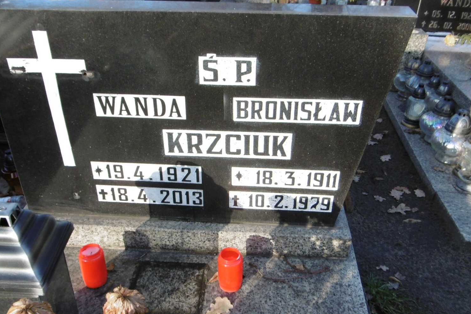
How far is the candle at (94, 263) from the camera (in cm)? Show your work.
Opposite edges: (88, 244), (97, 287)
Real size ~ 12.3 cm
Size in the image = sqrt((97 - 88)**2 + (287 - 244)**2) = 44 px
Focal length ~ 450 px
Depth = focal length * real size / size in the image = 450 * 12.3 / 44 = 125.8 cm
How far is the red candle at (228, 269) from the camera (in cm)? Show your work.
Opposite edges: (230, 247), (230, 292)
Real size ~ 12.2 cm
Size in the image = 292 - 247 = 45 px
Depth = focal length * real size / size in the image = 450 * 12.2 / 45 = 122.0 cm
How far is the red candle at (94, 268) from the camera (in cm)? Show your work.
Opposite edges: (88, 243), (97, 287)
Real size ~ 12.2 cm
Size in the image = sqrt((97 - 88)**2 + (287 - 243)**2) = 45 px
Depth = focal length * real size / size in the image = 450 * 12.2 / 45 = 122.0 cm
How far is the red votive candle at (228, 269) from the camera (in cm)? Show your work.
Opposite edges: (229, 247), (229, 292)
Real size ~ 12.2 cm
Size in the image = 292 - 247 = 45 px
Depth = focal length * real size / size in the image = 450 * 12.2 / 45 = 122.0 cm
